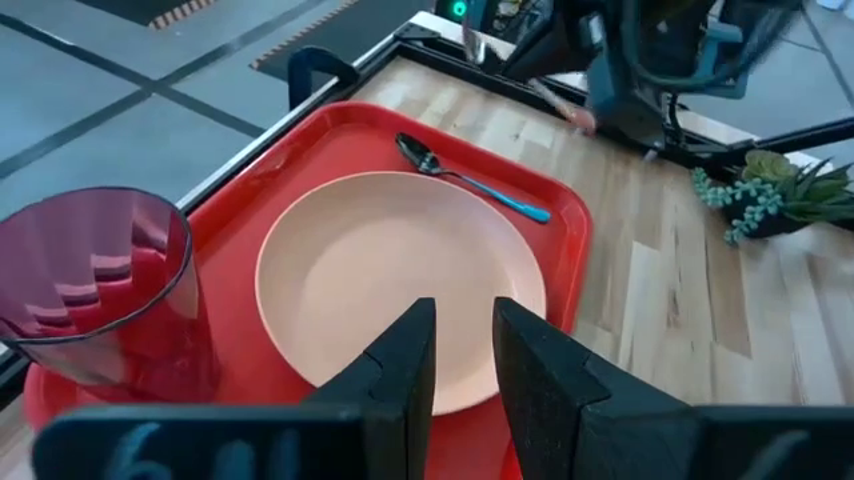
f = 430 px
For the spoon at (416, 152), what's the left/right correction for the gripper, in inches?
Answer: left: 1.1
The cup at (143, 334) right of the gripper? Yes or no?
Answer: No.
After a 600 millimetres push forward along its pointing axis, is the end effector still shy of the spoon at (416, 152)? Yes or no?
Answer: No.
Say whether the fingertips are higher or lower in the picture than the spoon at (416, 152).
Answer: Lower.
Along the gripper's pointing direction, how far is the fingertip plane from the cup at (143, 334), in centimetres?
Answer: 7.3
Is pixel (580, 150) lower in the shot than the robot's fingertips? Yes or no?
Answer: No.
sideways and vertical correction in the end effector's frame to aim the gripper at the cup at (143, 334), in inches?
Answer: left: 5.6; down: 2.0
